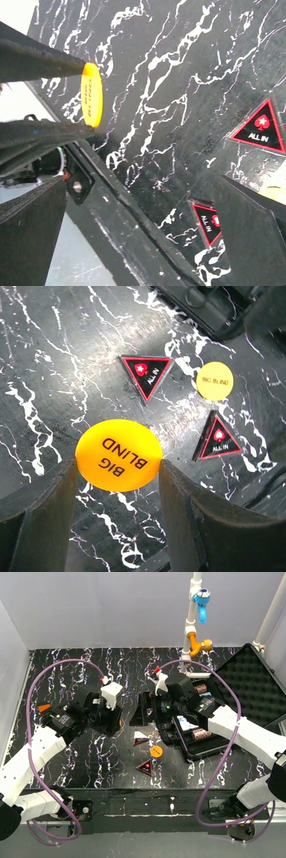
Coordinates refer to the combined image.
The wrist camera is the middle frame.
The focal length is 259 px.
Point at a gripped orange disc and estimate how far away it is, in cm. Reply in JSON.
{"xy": [118, 456], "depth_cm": 14.2}
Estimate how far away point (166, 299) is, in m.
0.310
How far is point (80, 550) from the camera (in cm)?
32.9
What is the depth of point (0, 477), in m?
0.311
